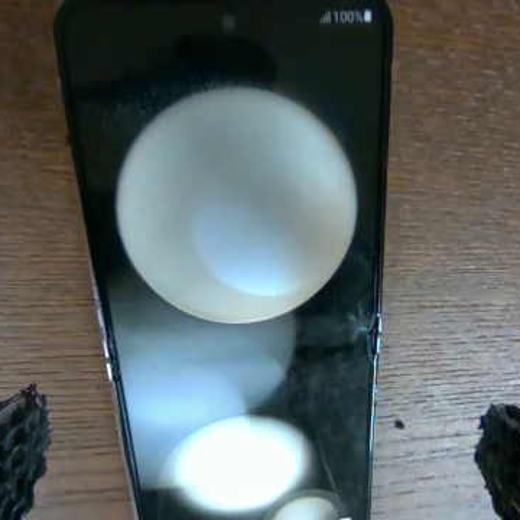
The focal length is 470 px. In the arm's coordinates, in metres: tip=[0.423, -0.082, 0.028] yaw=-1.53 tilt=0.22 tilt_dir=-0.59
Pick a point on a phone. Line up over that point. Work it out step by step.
Phone: at (226, 91)
Where the gripper would land: (255, 356)
Error right in the picture ≈ -0.007 m
Error up in the picture ≈ 0.065 m
Picture right, in the arm's axes = (cos(yaw), sin(yaw)) = (cos(-1.53), sin(-1.53)) = (0.041, -0.999)
Picture up, in the arm's axes = (-sin(yaw), cos(yaw)) = (0.999, 0.041)
Move = error right × picture right + error up × picture up = -0.007 × (0.041, -0.999) + 0.065 × (0.999, 0.041) = (0.065, 0.010) m
Goal = tip + move = (0.423, -0.082) + (0.065, 0.010) = (0.488, -0.072) m
Length of the move = √(0.065² + 0.010²) = 0.066 m
Lined up before moving (within 0.02 m)? 0.066 ≥ 0.02, so no
